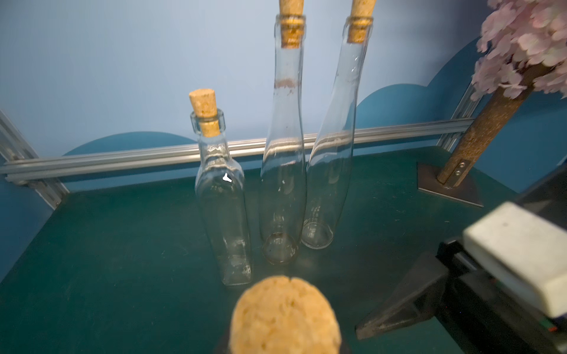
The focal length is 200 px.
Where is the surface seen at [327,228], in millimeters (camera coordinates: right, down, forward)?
(84, 59, 347)

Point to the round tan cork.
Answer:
[283, 316]

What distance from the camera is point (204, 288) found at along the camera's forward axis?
0.321m

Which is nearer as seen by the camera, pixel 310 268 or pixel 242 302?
pixel 242 302

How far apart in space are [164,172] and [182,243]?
22.3 cm

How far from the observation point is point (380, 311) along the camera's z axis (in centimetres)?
14.1

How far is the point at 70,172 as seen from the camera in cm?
41.6

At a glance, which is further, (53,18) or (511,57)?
(511,57)

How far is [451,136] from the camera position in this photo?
678 mm

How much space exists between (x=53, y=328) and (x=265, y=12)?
59.8cm

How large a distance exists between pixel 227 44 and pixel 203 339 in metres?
0.491

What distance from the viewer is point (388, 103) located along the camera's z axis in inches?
23.20

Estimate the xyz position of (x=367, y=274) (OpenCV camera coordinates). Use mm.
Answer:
(155, 135, 349)

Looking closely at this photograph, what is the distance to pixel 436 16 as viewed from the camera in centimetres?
47.8

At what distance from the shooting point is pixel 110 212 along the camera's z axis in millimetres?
431

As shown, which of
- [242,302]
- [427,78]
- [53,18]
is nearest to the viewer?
[242,302]

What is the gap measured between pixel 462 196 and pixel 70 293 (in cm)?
83.2

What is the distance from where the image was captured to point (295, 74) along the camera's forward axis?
19.4 centimetres
